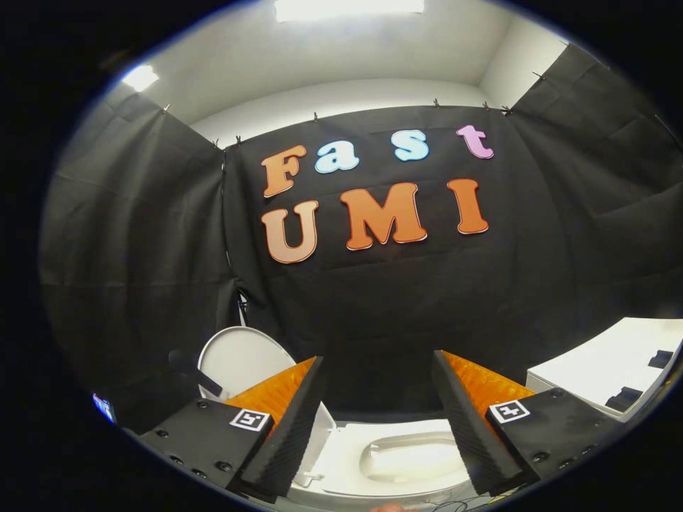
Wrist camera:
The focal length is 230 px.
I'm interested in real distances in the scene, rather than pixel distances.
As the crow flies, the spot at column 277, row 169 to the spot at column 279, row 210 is 30.7 centimeters.
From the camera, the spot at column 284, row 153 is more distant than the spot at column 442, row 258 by 25.6 centimeters.
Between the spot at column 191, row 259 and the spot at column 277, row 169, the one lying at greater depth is the spot at column 277, row 169.
